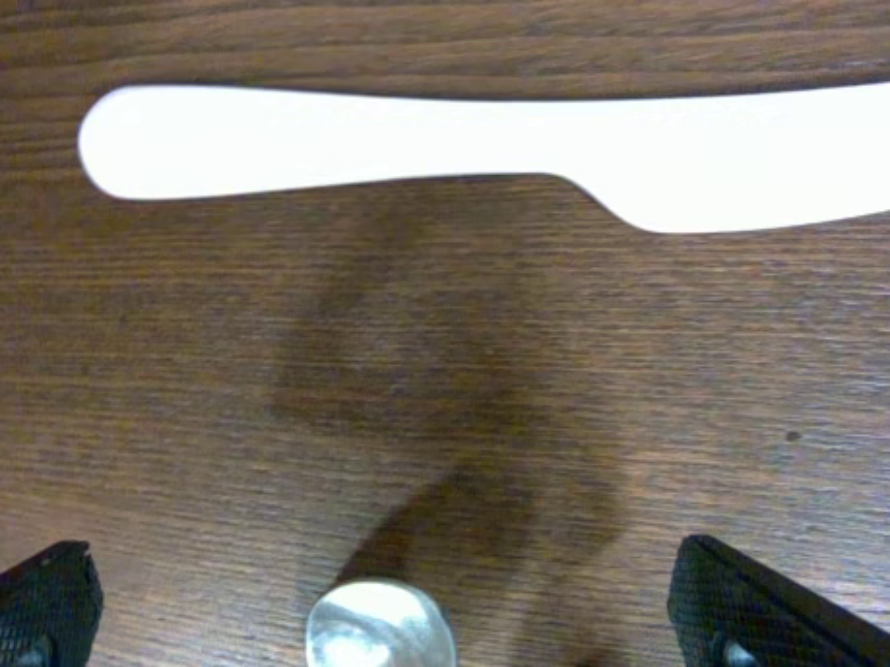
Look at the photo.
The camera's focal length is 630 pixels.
Q1. Suppose the spoon near x=381, y=648 is rotated so it points at the pale plastic knife near x=782, y=158. Does it then point right or left in the camera's view?
A1. Right.

Q2. A cursor meant for the spoon near x=381, y=648 was placed on the pale plastic knife near x=782, y=158 by mistake. Which direction, as seen in this photo, corrects it: right or left?
A2. Left.

